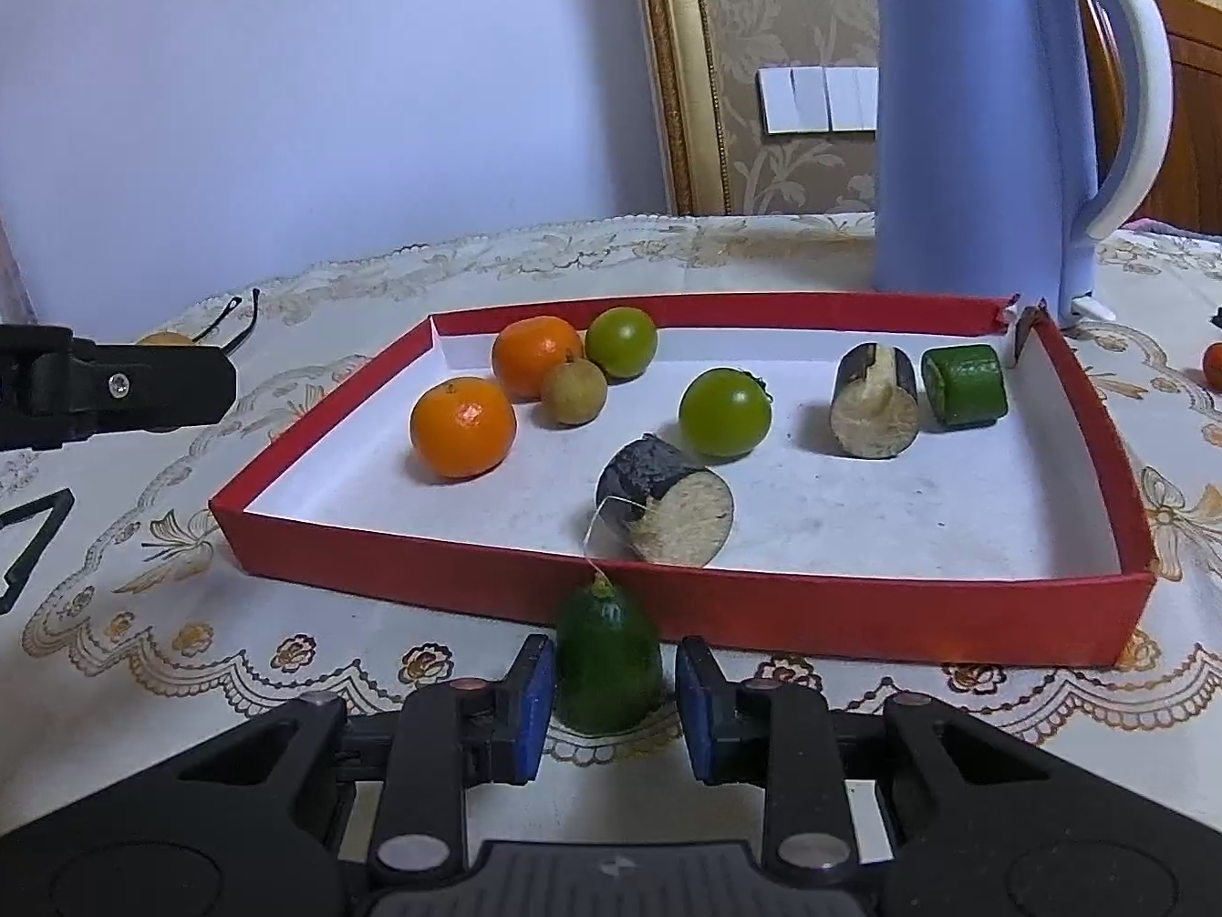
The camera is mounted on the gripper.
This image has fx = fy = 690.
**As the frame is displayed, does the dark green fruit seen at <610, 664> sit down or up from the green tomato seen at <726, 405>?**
down

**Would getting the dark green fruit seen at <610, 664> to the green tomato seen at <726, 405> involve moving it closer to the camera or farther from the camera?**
farther

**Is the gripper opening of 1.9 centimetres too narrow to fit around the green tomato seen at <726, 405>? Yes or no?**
yes

